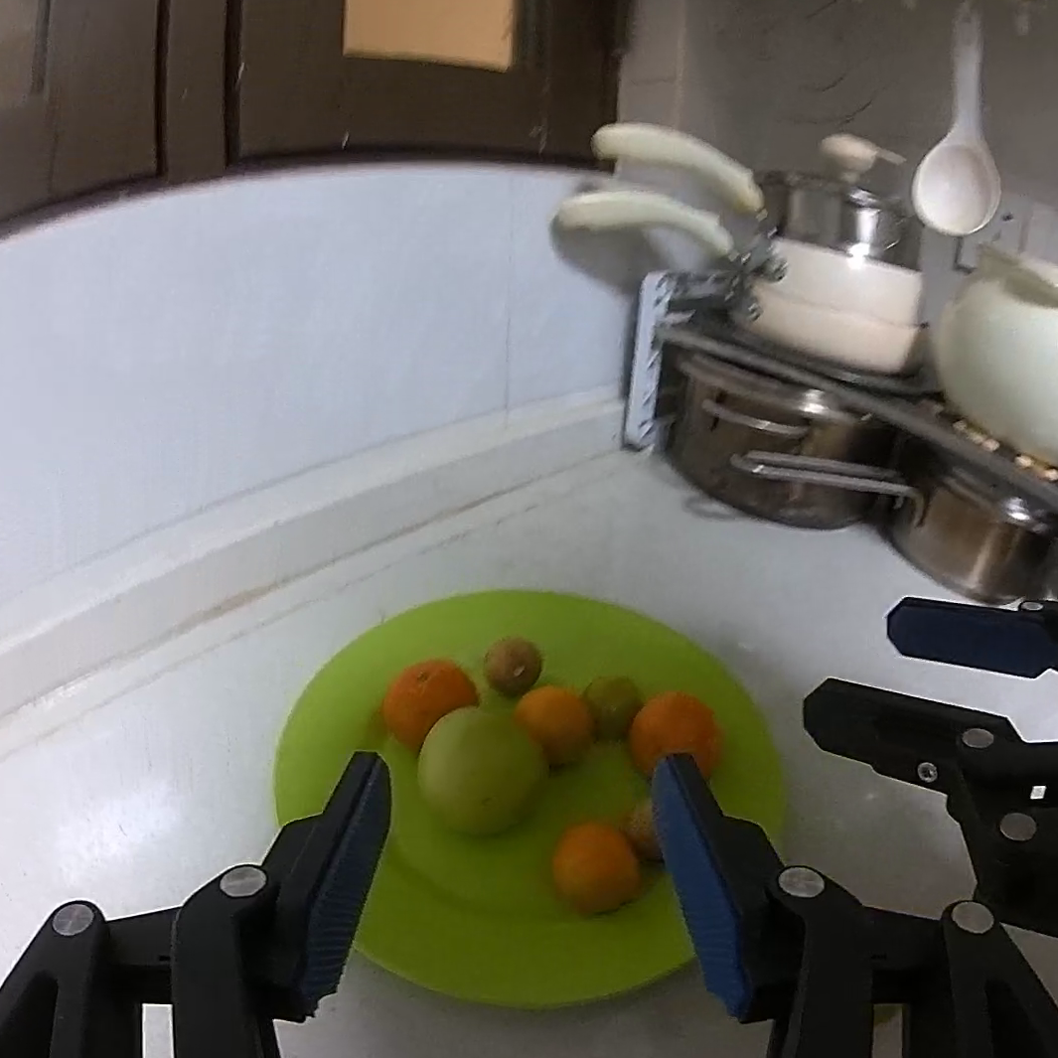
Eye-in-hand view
From the camera's view, does putting your hand on the right side of the yellow-green fruit at (614, 699) and pushing move the yellow-green fruit at (614, 699) toward the small orange at (437, 686)?
=> yes
If a robot that mixes up left and right were told to grab the one on the left in this view, which of the small orange at (437, 686) or the yellow-green fruit at (614, 699) would it grab?
=> the yellow-green fruit
